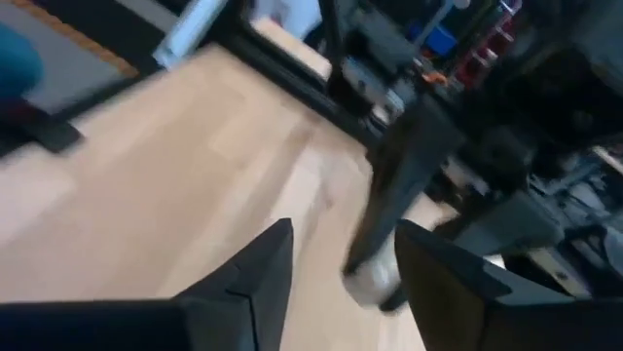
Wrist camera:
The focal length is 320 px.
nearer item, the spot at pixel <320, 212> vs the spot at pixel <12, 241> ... the spot at pixel <12, 241>
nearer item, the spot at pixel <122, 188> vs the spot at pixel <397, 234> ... the spot at pixel <397, 234>
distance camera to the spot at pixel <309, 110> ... 0.47 m
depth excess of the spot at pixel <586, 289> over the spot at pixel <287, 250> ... 0.06 m
